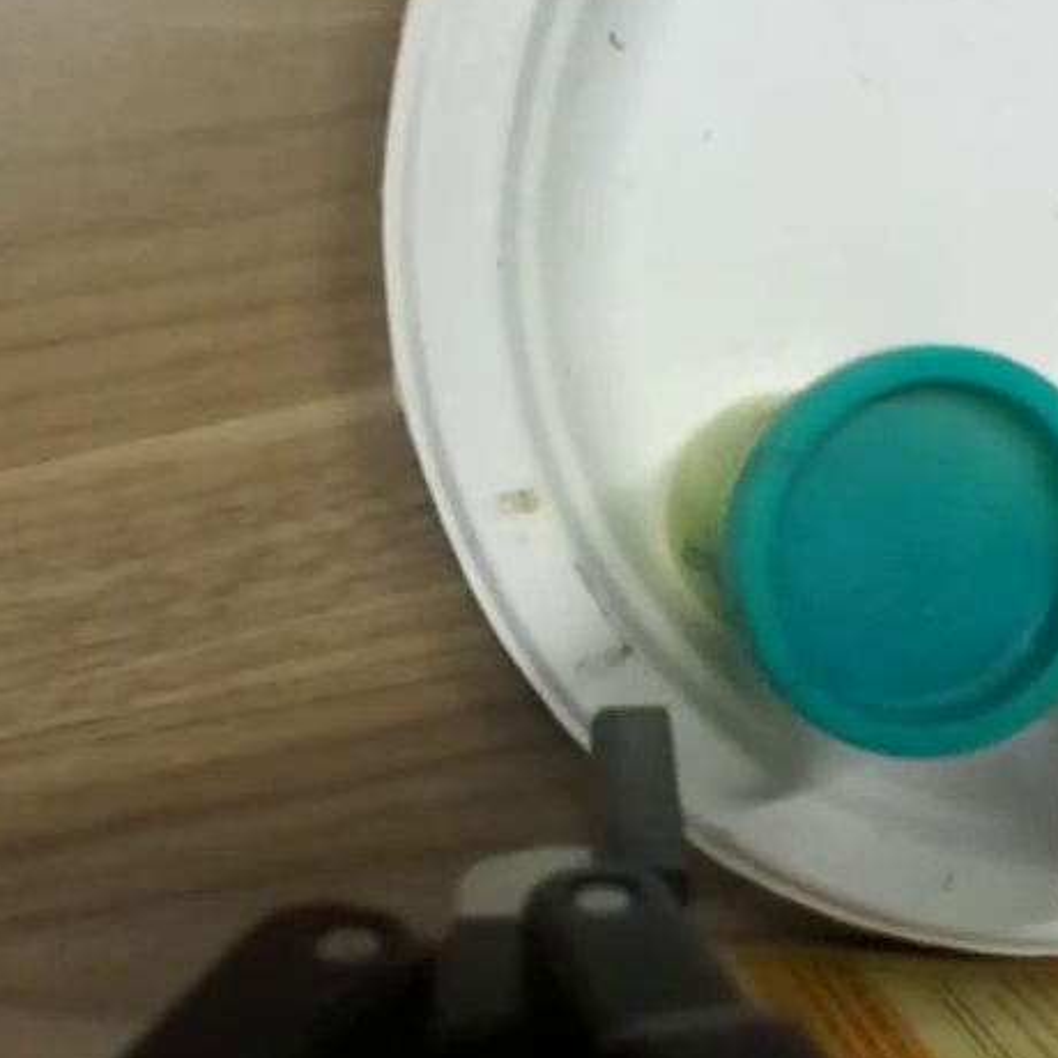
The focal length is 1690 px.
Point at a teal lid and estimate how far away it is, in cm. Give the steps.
Position in the image: (923, 520)
Endpoints: (924, 348), (924, 755)
Size in pixels = 755 - 348 = 407 px
Physical size ≈ 4.9 cm
Depth = focal length · physical size / size in pixels = 1690 · 4.9 / 407 = 20.3 cm
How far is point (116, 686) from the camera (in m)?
0.244
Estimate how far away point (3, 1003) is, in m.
0.250
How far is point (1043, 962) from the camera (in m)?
0.275
